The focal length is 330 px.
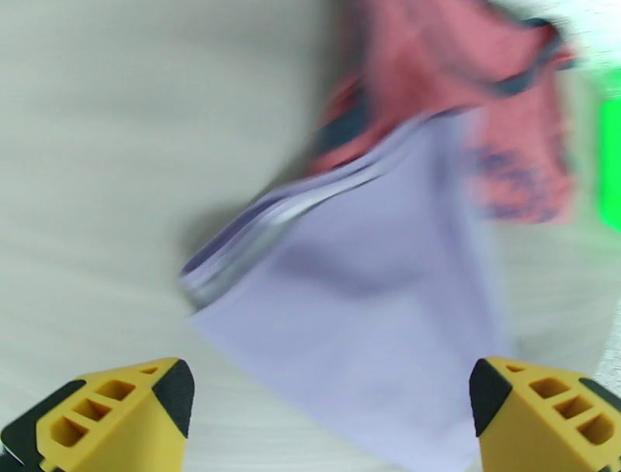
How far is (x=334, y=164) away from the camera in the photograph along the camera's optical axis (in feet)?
0.652

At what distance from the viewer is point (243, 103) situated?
201 mm

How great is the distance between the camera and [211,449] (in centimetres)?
22.5

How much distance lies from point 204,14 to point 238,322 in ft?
0.731

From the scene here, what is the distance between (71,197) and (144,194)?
0.198 ft

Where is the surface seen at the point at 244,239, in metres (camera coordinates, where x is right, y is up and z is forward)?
(-0.050, -0.006, 0.211)

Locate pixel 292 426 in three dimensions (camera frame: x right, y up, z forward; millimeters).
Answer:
(-25, -171, 244)

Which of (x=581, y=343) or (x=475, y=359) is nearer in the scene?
(x=475, y=359)

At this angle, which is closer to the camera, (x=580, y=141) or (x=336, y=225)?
(x=336, y=225)

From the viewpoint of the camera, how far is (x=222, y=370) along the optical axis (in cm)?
22.0

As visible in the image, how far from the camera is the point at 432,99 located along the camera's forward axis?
21.3cm

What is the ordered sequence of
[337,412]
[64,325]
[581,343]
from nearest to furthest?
1. [64,325]
2. [337,412]
3. [581,343]

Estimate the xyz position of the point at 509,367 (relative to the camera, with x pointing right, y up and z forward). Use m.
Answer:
(0.056, -0.041, 0.078)

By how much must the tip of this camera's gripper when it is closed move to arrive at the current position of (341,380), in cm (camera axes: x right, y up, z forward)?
(1.5, -7.5, 15.7)

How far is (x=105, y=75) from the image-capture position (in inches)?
6.56

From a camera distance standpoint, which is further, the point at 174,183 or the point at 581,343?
the point at 581,343

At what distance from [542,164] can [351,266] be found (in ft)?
0.717

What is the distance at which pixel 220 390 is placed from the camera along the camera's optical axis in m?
0.221

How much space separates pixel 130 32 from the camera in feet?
0.546

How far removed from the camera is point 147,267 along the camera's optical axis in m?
0.195

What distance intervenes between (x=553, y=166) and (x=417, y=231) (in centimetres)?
18.2

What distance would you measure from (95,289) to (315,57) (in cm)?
23.0

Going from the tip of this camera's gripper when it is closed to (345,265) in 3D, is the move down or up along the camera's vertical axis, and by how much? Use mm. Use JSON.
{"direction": "up", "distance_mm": 23}

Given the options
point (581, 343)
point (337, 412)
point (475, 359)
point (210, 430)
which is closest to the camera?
point (210, 430)

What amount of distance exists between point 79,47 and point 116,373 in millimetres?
229

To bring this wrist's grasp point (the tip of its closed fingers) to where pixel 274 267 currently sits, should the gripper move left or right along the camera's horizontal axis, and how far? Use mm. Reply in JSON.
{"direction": "left", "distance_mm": 34}

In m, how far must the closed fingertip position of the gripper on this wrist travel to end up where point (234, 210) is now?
0.146
